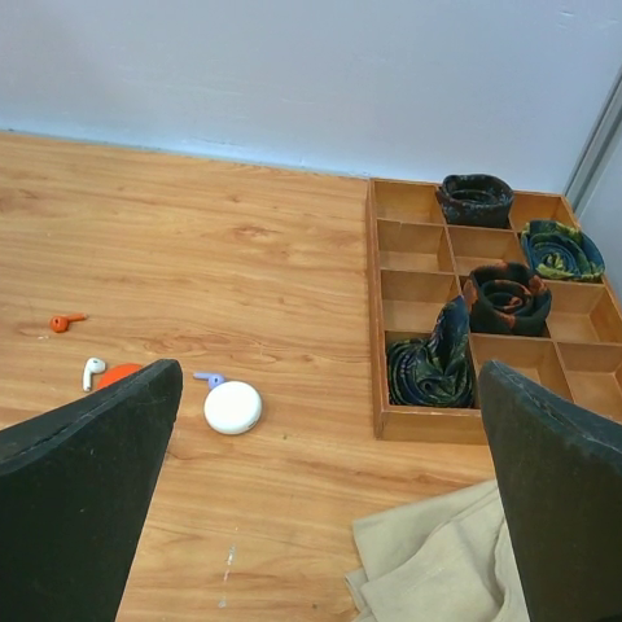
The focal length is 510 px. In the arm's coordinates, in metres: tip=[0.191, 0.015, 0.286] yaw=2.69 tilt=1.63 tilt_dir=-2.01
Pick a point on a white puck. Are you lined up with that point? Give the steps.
White puck: pixel (233, 402)
Going straight down, the gripper lands at: (302, 611)
Offset right in the picture: about -0.071 m
Offset up in the picture: about 0.155 m
Picture right, in the arm's axes = (cos(yaw), sin(yaw)) = (cos(2.69), sin(2.69)) = (-0.900, 0.436)
Picture up, in the arm's axes = (-sin(yaw), cos(yaw)) = (-0.436, -0.900)
Move = offset right * picture right + offset up * picture up = -0.071 * (-0.900, 0.436) + 0.155 * (-0.436, -0.900) = (-0.004, -0.170) m
New position = tip + move = (0.191, 0.015) + (-0.004, -0.170) = (0.187, -0.155) m
Distance to move = sqrt((-0.004)^2 + (-0.170)^2) = 0.170 m
Lined up (within 0.02 m)? 0.170 >= 0.02, so no
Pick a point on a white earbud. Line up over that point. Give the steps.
White earbud: pixel (96, 366)
Going straight down, the gripper lands at: (302, 611)
Offset right in the picture: about -0.204 m
Offset up in the picture: about 0.192 m
Picture right, in the arm's axes = (cos(yaw), sin(yaw)) = (cos(2.69), sin(2.69)) = (-0.900, 0.436)
Picture up, in the arm's axes = (-sin(yaw), cos(yaw)) = (-0.436, -0.900)
Move = offset right * picture right + offset up * picture up = -0.204 * (-0.900, 0.436) + 0.192 * (-0.436, -0.900) = (0.100, -0.262) m
New position = tip + move = (0.191, 0.015) + (0.100, -0.262) = (0.291, -0.247) m
Distance to move = sqrt(0.100^2 + (-0.262)^2) = 0.280 m
Already lined up (within 0.02 m)? 0.280 >= 0.02, so no
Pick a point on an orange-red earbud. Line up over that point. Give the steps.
Orange-red earbud: pixel (58, 323)
Going straight down, the gripper lands at: (302, 611)
Offset right in the picture: about -0.259 m
Offset up in the picture: about 0.242 m
Picture right, in the arm's axes = (cos(yaw), sin(yaw)) = (cos(2.69), sin(2.69)) = (-0.900, 0.436)
Picture up, in the arm's axes = (-sin(yaw), cos(yaw)) = (-0.436, -0.900)
Move = offset right * picture right + offset up * picture up = -0.259 * (-0.900, 0.436) + 0.242 * (-0.436, -0.900) = (0.128, -0.331) m
New position = tip + move = (0.191, 0.015) + (0.128, -0.331) = (0.319, -0.316) m
Distance to move = sqrt(0.128^2 + (-0.331)^2) = 0.355 m
Already lined up (within 0.02 m)? 0.355 >= 0.02, so no
